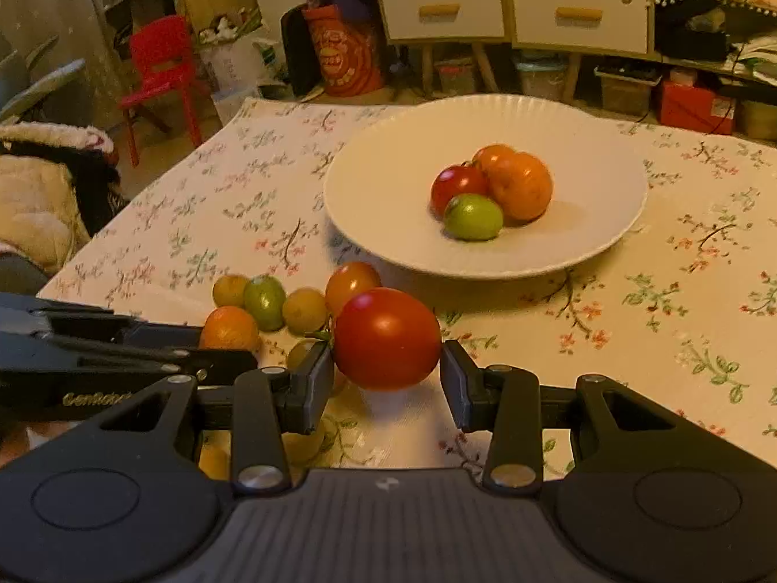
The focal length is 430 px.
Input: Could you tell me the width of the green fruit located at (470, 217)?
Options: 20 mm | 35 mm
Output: 35 mm
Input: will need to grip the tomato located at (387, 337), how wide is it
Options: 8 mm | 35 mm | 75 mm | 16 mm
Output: 35 mm
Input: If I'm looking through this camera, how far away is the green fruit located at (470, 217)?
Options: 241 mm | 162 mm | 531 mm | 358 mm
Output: 241 mm
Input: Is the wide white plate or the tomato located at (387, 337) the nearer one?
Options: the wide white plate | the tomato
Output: the tomato
